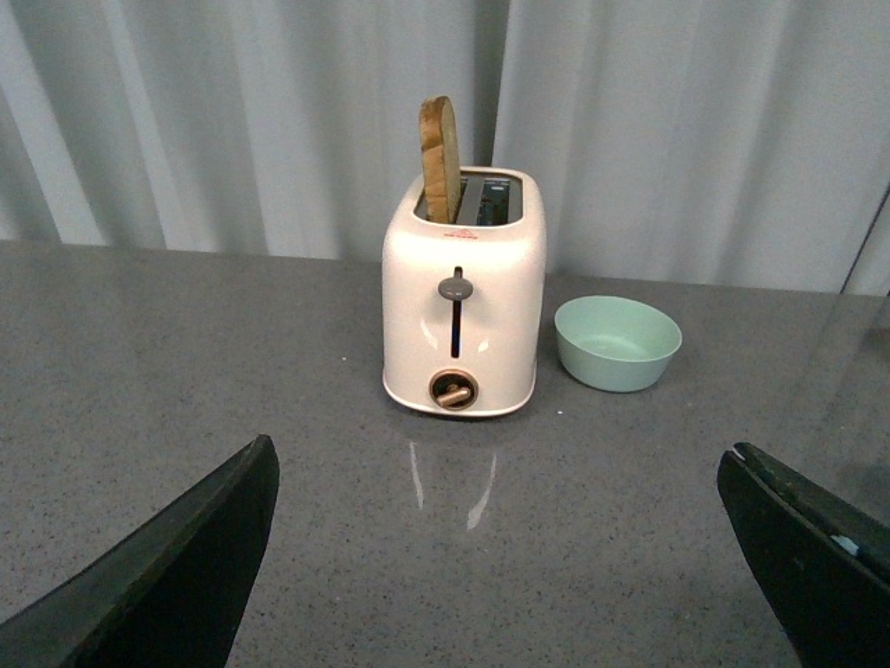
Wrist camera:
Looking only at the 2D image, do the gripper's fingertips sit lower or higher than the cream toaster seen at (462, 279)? Lower
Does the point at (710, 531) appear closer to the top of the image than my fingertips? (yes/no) No
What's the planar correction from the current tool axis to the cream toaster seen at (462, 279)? Right by 0.4 centimeters, down by 8.7 centimeters
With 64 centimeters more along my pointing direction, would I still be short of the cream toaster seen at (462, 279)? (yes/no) No
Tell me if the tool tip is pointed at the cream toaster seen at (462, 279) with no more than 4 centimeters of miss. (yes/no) No
